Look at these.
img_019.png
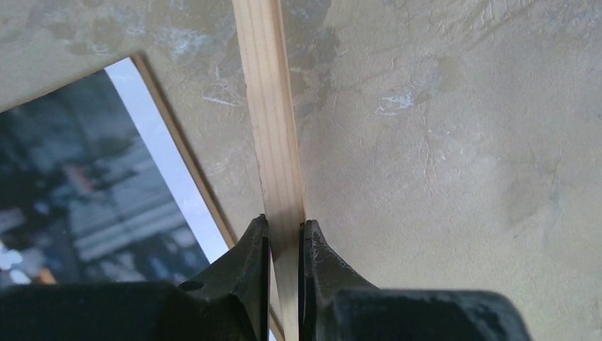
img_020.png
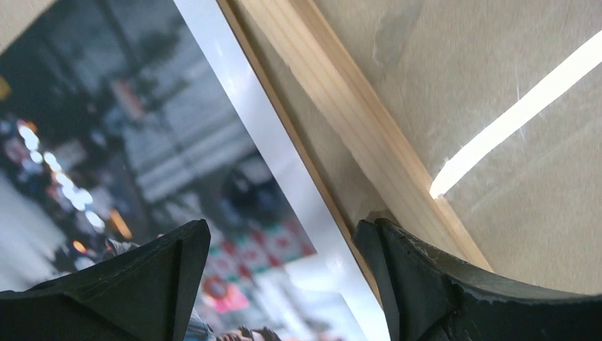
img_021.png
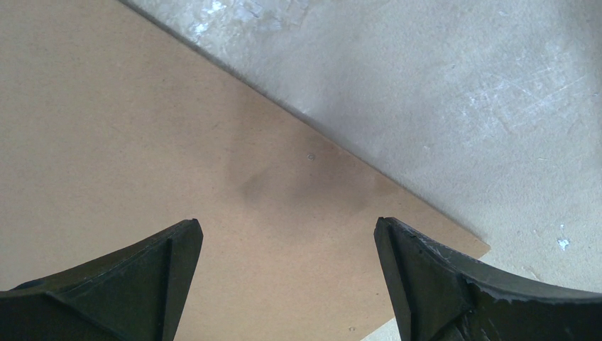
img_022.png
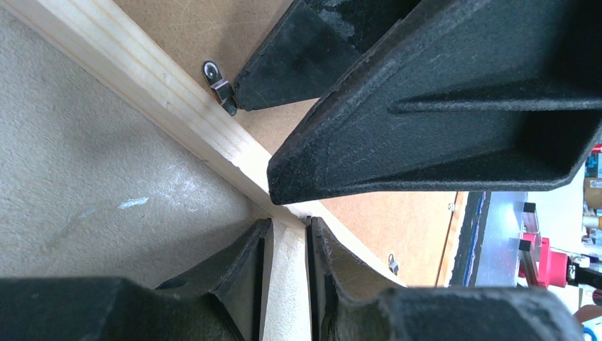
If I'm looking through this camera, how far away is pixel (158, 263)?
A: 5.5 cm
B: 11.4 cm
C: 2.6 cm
B
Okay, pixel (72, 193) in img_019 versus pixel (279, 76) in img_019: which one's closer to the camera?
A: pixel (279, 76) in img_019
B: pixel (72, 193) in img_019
A
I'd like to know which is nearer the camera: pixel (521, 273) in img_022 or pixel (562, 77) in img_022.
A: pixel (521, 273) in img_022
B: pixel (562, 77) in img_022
B
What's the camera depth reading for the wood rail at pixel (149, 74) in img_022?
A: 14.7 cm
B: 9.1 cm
B
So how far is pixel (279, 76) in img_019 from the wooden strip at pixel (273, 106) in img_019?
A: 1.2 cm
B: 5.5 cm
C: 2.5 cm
A
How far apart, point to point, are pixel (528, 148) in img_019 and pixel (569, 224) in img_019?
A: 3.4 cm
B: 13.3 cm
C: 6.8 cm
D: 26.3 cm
C
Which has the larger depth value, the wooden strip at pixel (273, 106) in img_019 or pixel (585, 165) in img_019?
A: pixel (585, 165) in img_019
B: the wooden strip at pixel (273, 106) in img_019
A
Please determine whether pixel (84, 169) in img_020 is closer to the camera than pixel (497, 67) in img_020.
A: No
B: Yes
A
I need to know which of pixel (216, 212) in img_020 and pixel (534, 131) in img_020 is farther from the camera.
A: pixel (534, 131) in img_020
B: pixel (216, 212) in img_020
B
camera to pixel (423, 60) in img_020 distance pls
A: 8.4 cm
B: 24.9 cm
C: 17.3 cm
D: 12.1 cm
D
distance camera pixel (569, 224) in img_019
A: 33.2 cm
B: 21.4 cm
B
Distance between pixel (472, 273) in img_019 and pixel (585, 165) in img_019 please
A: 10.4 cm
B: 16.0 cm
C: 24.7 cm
A
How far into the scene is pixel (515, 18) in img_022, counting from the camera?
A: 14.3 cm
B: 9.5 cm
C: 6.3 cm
C
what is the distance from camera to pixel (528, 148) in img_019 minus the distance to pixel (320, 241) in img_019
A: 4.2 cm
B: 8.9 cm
B
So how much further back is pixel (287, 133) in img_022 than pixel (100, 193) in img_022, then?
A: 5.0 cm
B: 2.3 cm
A
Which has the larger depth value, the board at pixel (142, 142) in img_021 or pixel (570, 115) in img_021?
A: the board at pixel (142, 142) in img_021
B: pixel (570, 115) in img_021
A
